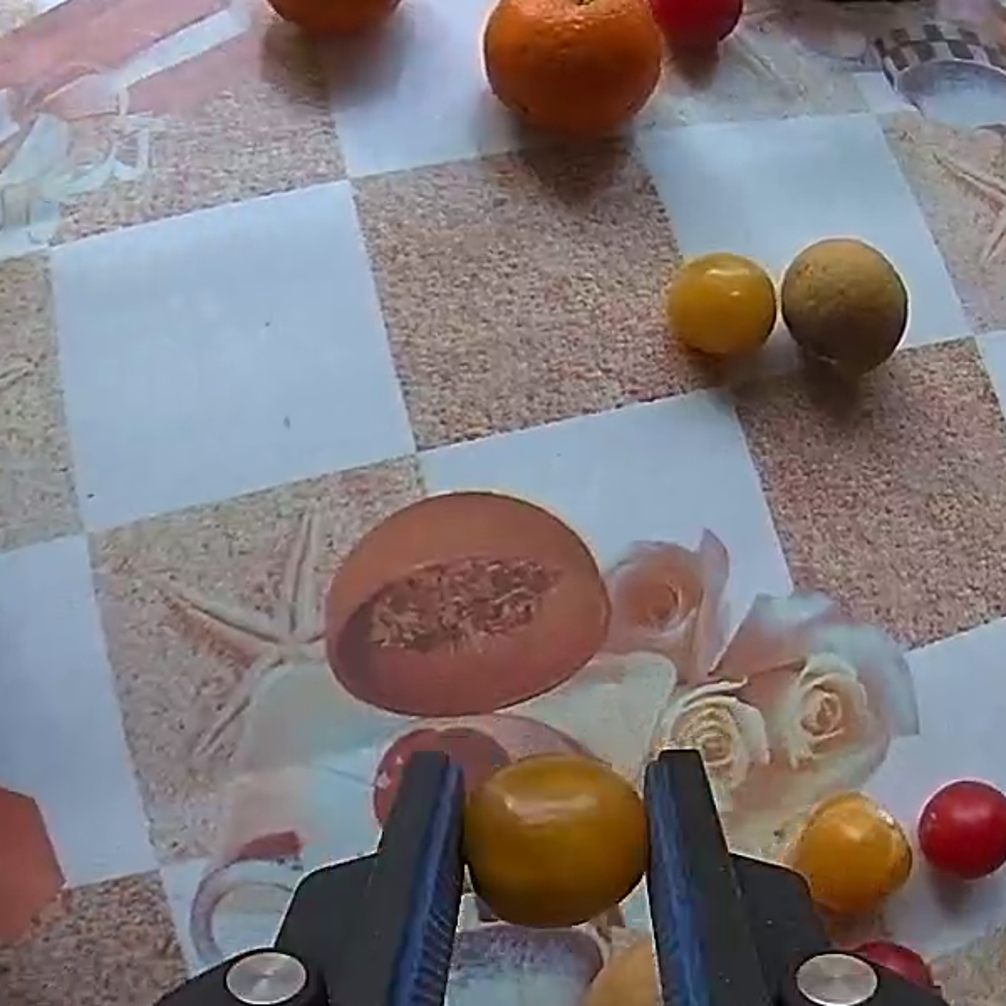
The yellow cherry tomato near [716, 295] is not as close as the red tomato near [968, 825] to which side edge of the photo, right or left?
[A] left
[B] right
[B]
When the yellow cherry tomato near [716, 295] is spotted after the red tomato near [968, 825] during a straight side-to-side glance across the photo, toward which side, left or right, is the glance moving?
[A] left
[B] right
[A]
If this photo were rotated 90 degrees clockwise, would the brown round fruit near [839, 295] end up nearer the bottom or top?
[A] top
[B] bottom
[B]
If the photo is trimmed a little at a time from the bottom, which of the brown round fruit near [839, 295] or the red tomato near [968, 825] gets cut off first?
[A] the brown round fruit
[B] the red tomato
[B]
